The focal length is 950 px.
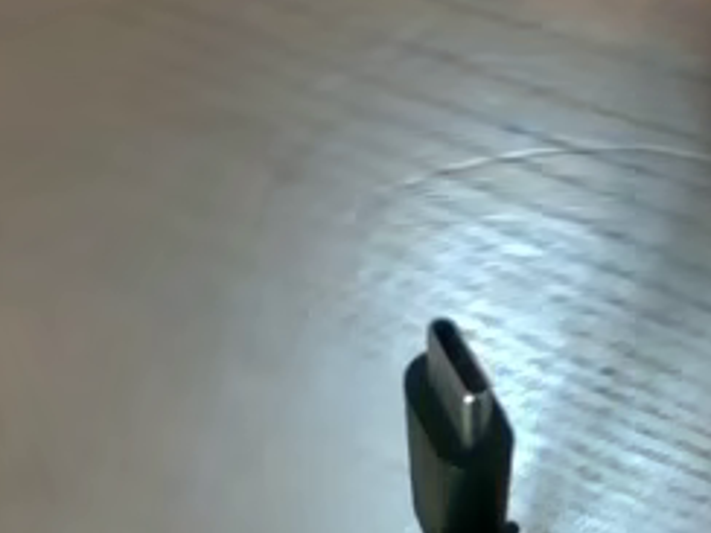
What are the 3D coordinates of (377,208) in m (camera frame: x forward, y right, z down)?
(0.151, 0.004, -0.009)

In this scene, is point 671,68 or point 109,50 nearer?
point 671,68

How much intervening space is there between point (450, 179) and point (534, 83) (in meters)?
0.020

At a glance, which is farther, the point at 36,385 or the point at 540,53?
the point at 36,385

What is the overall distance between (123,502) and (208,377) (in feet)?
0.139

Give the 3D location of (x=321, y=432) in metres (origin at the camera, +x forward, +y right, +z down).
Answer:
(0.172, -0.006, 0.030)

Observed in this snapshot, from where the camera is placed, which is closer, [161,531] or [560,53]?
[560,53]

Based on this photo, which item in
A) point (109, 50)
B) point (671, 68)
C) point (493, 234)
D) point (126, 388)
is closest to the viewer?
point (671, 68)

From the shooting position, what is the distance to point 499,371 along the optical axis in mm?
151

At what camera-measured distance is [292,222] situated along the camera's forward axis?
159mm

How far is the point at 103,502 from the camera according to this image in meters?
0.205

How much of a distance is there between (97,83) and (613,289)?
94 mm

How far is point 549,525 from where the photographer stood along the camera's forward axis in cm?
15.7

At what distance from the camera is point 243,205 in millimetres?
162

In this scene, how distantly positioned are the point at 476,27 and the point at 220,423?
91 millimetres

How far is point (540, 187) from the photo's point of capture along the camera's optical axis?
137mm

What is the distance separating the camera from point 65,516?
0.698ft

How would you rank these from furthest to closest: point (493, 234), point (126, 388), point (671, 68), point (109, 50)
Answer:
point (126, 388) > point (109, 50) > point (493, 234) > point (671, 68)

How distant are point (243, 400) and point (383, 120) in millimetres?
63

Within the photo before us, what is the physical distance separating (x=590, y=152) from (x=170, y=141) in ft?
0.237

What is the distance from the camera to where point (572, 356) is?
5.68 inches

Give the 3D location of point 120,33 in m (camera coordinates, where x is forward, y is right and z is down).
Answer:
(0.161, -0.038, -0.039)

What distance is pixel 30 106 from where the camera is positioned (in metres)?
0.176
